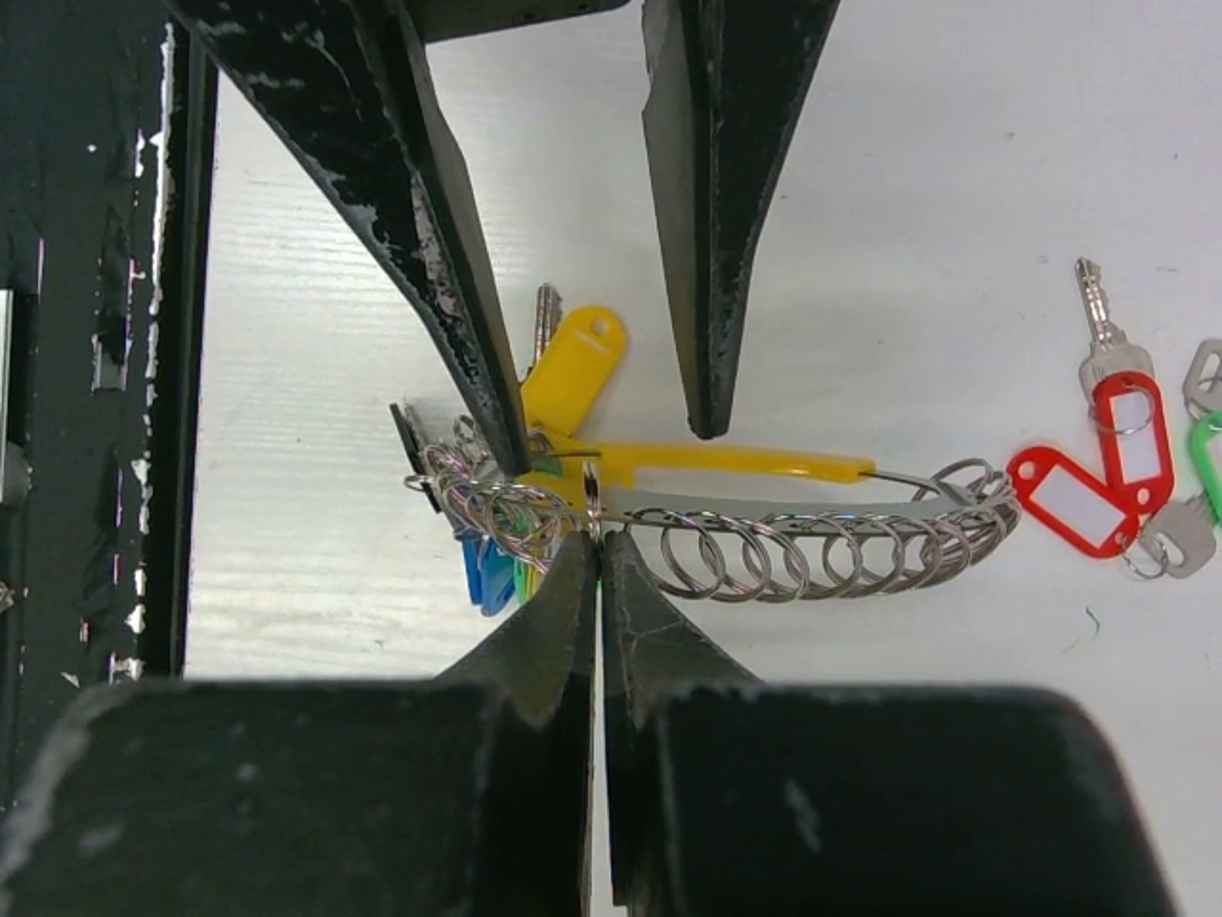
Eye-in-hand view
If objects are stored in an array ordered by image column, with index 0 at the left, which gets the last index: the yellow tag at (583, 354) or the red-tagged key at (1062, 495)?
the red-tagged key

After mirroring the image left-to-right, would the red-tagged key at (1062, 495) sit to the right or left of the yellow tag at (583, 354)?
left

